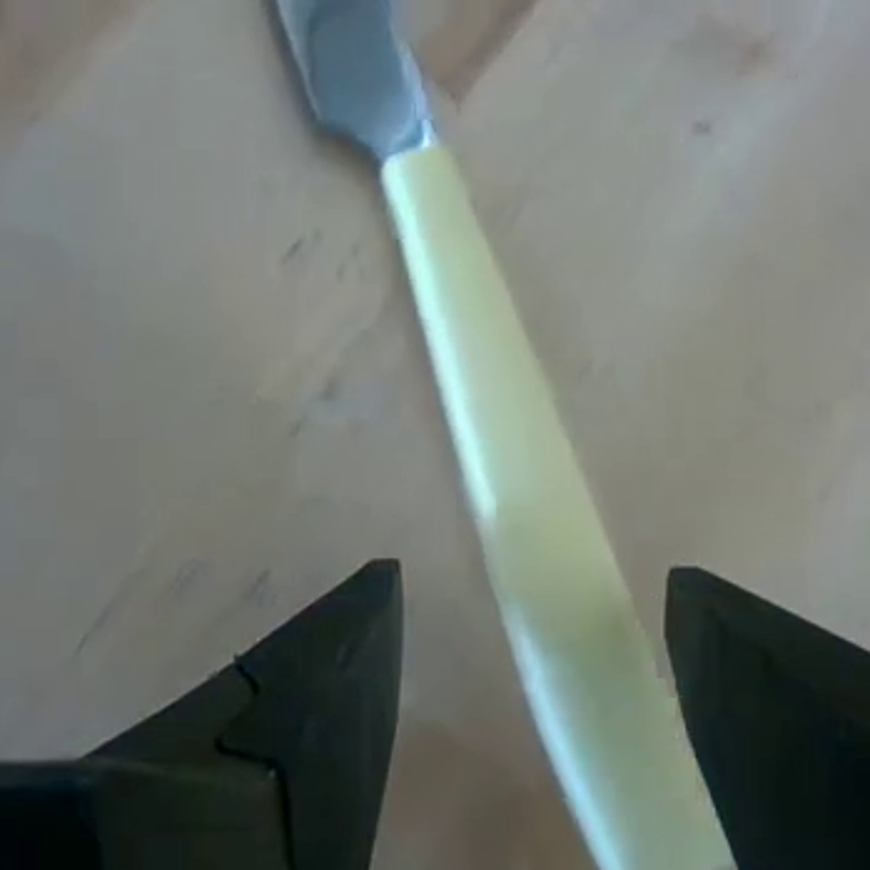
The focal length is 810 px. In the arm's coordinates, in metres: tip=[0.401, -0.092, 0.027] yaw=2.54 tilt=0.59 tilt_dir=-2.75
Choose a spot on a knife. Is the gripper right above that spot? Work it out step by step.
Knife: at (532, 534)
Going straight down, the gripper lands at: (516, 595)
Gap right in the image ≈ 0.002 m
Gap up in the image ≈ 0.009 m
Image right, in the arm's axes = (cos(yaw), sin(yaw)) = (cos(2.54), sin(2.54)) = (-0.824, 0.566)
Image up, in the arm's axes = (-sin(yaw), cos(yaw)) = (-0.566, -0.824)
Move = gap right × image right + gap up × image up = 0.002 × (-0.824, 0.566) + 0.009 × (-0.566, -0.824) = (-0.007, -0.006) m
Target = tip + move = (0.401, -0.092) + (-0.007, -0.006) = (0.394, -0.098) m
Length of the move = √((-0.007)² + (-0.006)²) = 0.009 m
Lined up (within 0.02 m)? 0.009 < 0.02, so yes
